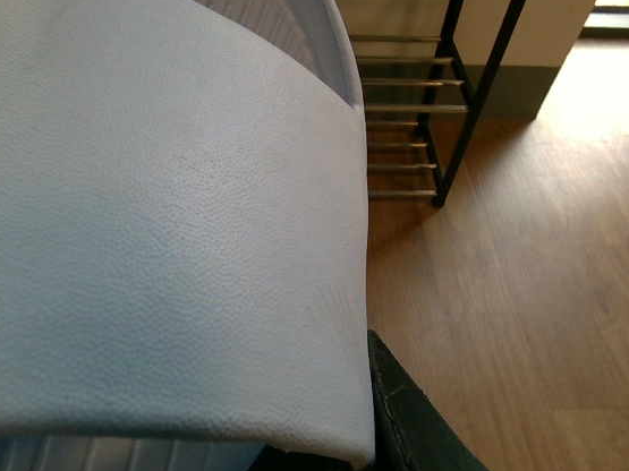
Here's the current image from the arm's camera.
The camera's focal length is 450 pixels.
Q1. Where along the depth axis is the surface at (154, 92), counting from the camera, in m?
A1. Looks like 0.064 m.

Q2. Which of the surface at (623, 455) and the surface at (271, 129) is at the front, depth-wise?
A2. Looks like the surface at (271, 129).

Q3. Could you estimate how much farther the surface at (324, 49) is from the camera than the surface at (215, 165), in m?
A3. Depth difference is 0.042 m.

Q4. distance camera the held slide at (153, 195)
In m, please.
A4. It's 0.058 m away.

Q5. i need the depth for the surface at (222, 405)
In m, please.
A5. Maybe 0.053 m.

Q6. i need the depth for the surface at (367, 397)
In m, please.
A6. 0.073 m, roughly.

